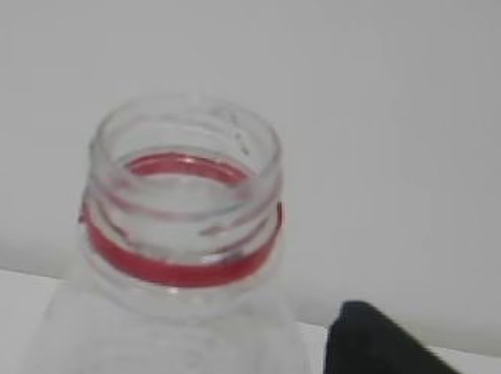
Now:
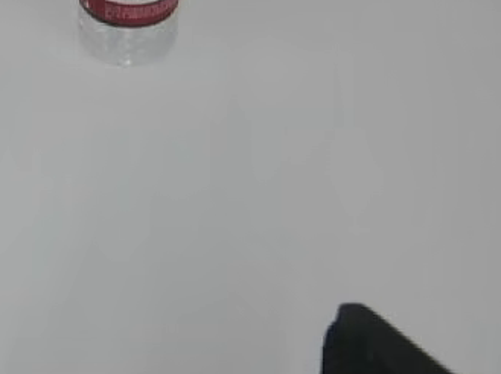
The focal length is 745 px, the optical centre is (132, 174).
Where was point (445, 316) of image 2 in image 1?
out of view
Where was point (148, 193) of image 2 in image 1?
out of view
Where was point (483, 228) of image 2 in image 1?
out of view
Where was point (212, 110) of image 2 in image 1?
out of view
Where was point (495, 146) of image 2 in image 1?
out of view
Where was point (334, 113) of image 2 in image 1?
out of view
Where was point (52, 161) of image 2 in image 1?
out of view
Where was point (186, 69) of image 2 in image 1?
out of view
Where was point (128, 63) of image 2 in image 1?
out of view
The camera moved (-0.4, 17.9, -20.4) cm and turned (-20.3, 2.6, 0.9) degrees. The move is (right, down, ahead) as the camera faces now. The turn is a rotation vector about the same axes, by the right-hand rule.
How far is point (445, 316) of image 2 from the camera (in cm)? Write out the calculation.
Match in image 1: out of view, so can't triangulate
Depth ≈ 37.6 cm
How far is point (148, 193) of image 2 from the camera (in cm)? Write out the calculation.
Match in image 1: out of view, so can't triangulate
Depth ≈ 41.3 cm
